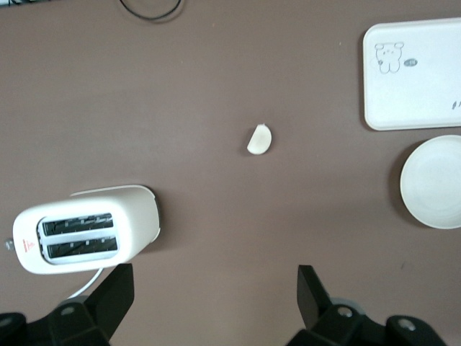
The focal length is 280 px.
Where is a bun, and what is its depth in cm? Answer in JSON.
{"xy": [260, 140], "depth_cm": 58.7}
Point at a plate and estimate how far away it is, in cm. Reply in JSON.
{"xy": [434, 182], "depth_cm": 60.5}
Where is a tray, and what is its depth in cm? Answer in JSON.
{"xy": [414, 76], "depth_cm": 58.4}
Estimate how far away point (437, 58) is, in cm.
57.0
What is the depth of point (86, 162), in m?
0.64
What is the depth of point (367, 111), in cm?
59.8
